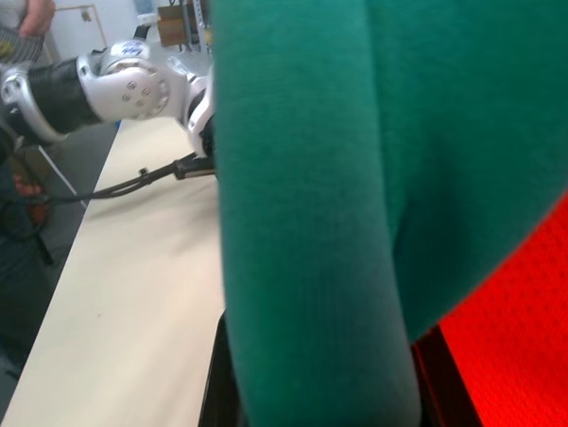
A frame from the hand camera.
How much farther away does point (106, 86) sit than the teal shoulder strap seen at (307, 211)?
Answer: roughly 10.1 inches
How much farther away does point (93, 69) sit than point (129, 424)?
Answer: roughly 4.0 inches
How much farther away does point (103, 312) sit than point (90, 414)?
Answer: roughly 2.6 inches
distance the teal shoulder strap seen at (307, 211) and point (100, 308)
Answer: roughly 11.2 inches
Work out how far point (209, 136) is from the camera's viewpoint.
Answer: roughly 12.8 inches
